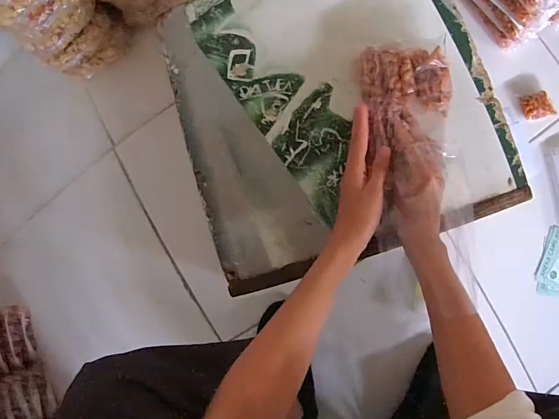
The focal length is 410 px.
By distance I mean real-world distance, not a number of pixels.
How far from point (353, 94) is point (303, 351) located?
0.300 meters

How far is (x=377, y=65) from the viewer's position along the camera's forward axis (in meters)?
0.433

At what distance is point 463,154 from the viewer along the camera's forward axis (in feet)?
1.467

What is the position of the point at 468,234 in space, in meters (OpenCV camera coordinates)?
(0.303, 0.040, 0.608)

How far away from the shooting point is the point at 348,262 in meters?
0.393

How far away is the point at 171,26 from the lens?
0.505 m

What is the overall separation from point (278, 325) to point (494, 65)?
0.608m

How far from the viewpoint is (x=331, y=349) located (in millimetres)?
610

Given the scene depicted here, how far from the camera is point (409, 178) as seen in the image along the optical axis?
410mm

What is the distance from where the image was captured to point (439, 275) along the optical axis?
390 mm

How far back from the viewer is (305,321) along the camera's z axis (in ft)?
1.207

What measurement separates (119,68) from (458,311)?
27.44 inches

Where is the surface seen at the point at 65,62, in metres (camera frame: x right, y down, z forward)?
(-0.390, -0.268, 0.635)

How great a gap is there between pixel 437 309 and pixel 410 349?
28.6 cm

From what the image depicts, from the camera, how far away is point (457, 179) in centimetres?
44.6

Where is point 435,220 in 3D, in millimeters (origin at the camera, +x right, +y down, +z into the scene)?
(162, 11, 405)
